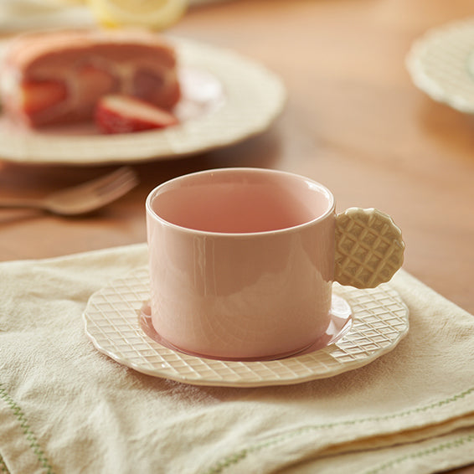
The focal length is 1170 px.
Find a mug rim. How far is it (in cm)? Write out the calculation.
Pixel: (240, 234)
Opposite edges: (145, 203), (334, 202)
Span in pixels = √((334 - 145)² + (203 - 202)²) = 189 px
Actual span ≈ 8.4 cm
Distance from the camera = focal length · actual span / span in pixels = 1170 · 8.4 / 189 = 52.0 cm
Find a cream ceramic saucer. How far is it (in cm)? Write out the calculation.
Pixel: (201, 371)
Opposite edges: (88, 336), (397, 341)
Span in pixels = √((397 - 88)² + (341 - 336)²) = 309 px
Actual span ≈ 13.5 cm
Distance from the camera = focal length · actual span / span in pixels = 1170 · 13.5 / 309 = 51.1 cm
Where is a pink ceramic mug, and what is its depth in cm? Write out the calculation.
Pixel: (249, 261)
Opposite edges: (151, 274), (400, 244)
Span in pixels = √((400 - 151)² + (274 - 244)²) = 251 px
Actual span ≈ 10.9 cm
Distance from the camera = focal length · actual span / span in pixels = 1170 · 10.9 / 251 = 50.8 cm
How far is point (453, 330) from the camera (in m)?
0.538
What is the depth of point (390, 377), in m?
0.503
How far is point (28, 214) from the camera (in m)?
0.741
